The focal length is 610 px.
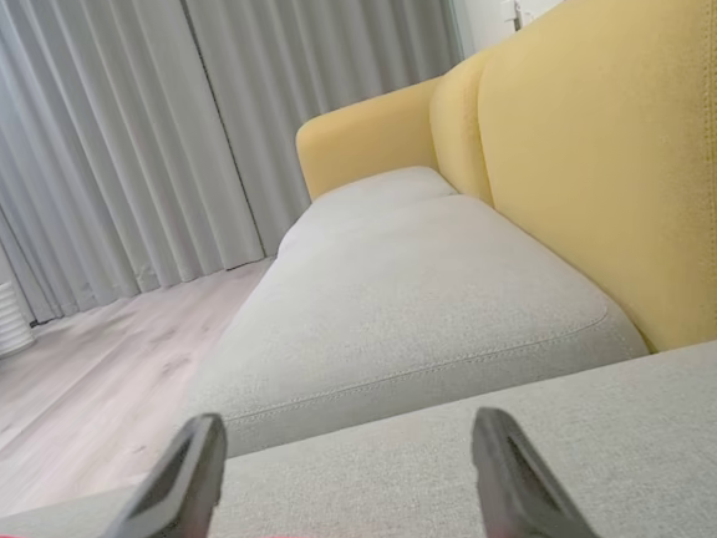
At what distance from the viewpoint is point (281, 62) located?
3.808 meters

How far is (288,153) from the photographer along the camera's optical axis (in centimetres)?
390.3

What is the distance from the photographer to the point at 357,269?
1.024m

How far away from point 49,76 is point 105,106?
0.363m

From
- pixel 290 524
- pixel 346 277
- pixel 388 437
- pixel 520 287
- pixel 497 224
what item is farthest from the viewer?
pixel 497 224

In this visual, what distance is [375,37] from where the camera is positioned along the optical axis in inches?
149.07

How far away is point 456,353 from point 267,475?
0.960ft

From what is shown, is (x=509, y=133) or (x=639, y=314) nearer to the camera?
(x=639, y=314)

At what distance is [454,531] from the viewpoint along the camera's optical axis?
0.971 ft

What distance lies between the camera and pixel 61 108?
3852 mm

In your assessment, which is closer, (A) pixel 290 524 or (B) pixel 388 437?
(A) pixel 290 524

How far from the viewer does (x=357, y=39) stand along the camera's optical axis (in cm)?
378.4

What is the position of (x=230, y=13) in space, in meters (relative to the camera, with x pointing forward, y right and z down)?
(3.750, -0.731, -1.430)

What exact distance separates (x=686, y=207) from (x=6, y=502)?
1573 mm

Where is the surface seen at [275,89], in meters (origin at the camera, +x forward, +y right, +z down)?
(3.834, -0.494, -1.039)

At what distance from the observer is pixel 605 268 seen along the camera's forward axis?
77.8 centimetres

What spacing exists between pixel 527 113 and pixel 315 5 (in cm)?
296.4

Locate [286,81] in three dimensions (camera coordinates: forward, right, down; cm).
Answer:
(382.7, -42.6, -107.8)

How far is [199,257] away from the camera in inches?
158.72

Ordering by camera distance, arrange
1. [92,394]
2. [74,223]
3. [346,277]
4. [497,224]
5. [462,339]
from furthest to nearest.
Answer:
[74,223], [92,394], [497,224], [346,277], [462,339]

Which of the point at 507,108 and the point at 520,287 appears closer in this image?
the point at 520,287

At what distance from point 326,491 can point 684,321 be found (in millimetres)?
430

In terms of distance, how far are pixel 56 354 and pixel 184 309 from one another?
0.666m
